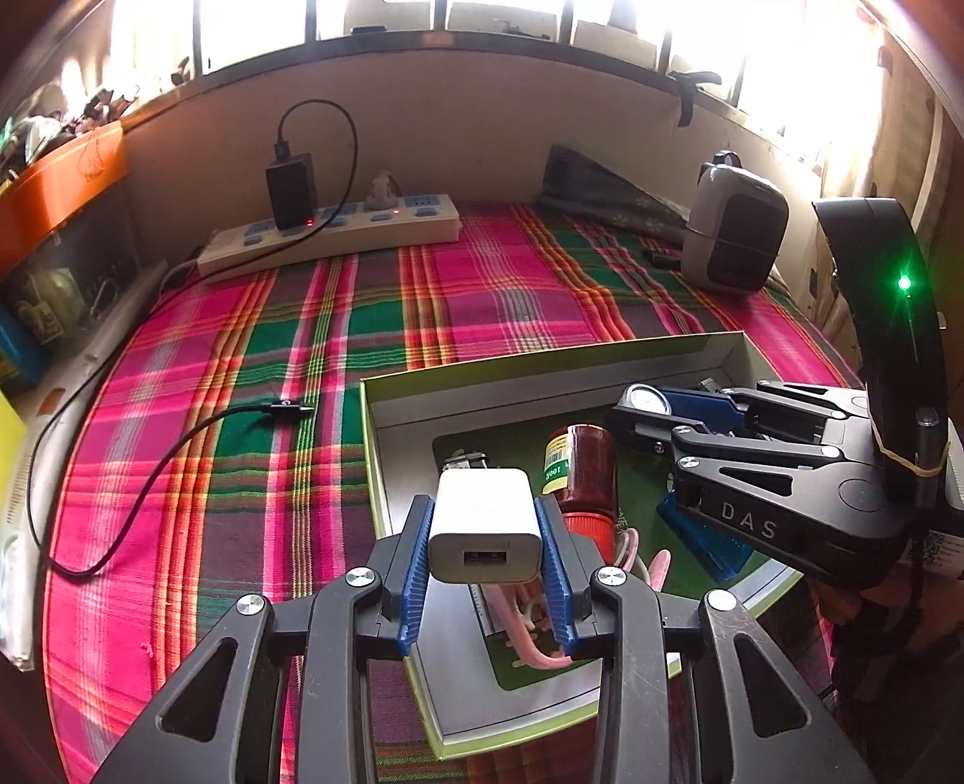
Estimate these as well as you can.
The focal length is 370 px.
**Question:** Measure the straight-line distance from the dark red bottle seen at (581, 476) to the white power strip seen at (330, 238). Report lengths in mm.
**Answer:** around 286 mm

**Question:** Now determine: the white charger seen at (483, 523) or the dark red bottle seen at (581, 476), which is farther from the camera?
**Answer:** the dark red bottle

**Question:** Find the real distance, not the image one, between the black adapter seen at (292, 191) and the open box seen at (542, 367). Report lengths in mm.
**Answer:** around 273 mm

**Question:** Work out how far the open box seen at (542, 367) is from the camera's viewpoint. Report lengths in mm.
**Answer:** around 177 mm

**Question:** The white charger seen at (483, 523): how wide? Report lengths in mm.
**Answer:** around 30 mm

